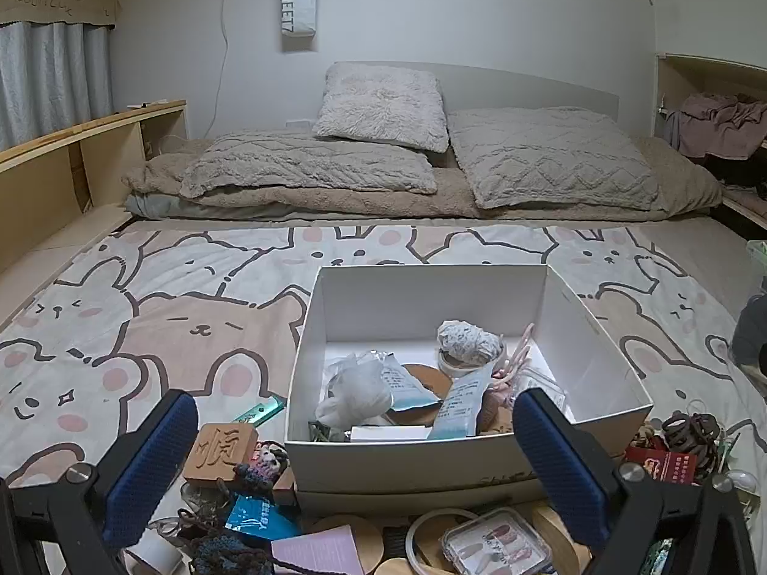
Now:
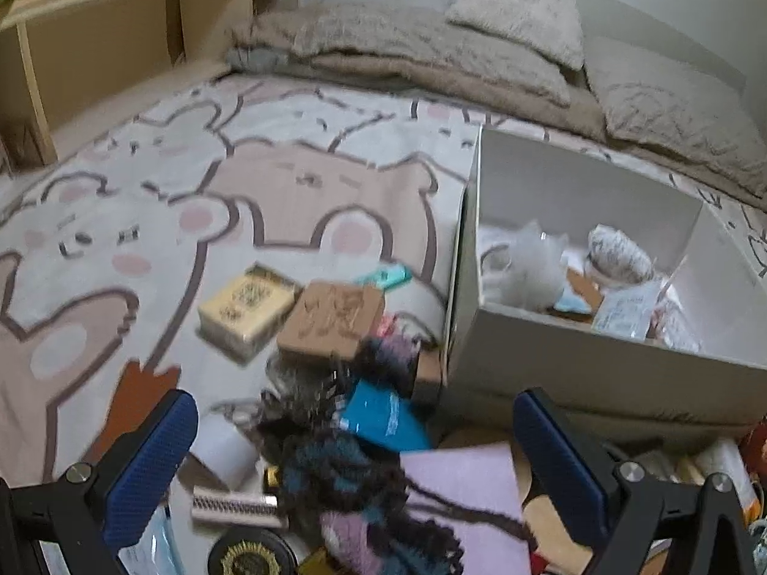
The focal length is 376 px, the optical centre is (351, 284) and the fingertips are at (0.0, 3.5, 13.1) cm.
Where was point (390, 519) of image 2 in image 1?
out of view
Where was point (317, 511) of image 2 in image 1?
out of view
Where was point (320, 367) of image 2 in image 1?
[214, 488]
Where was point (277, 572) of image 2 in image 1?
out of view
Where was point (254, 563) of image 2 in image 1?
out of view
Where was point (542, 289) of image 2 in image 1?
[364, 408]
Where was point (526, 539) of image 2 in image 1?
out of view
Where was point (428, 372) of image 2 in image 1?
[283, 484]
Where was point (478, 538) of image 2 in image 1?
out of view
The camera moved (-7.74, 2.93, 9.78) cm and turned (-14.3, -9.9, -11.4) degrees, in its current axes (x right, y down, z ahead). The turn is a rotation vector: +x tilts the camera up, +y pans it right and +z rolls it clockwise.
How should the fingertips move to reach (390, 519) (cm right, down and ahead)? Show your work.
Match in image 1: out of view, so can't triangulate
Estimated depth ≈ 14.2 cm
Right of the camera ≈ 1.7 cm
Down from the camera ≈ 10.4 cm
Offset = (right, down, depth) - fingertips = (1.7, 10.4, 14.2) - (0.0, 3.5, 13.1) = (1.7, 6.9, 1.1) cm
Between the fingers? no
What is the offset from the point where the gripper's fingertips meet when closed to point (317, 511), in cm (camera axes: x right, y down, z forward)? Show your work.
Match in image 1: out of view, so can't triangulate
Estimated depth ≈ 15.6 cm
Right of the camera ≈ -1.6 cm
Down from the camera ≈ 10.9 cm
Offset = (right, down, depth) - fingertips = (-1.6, 10.9, 15.6) - (0.0, 3.5, 13.1) = (-1.6, 7.4, 2.5) cm
Between the fingers? no
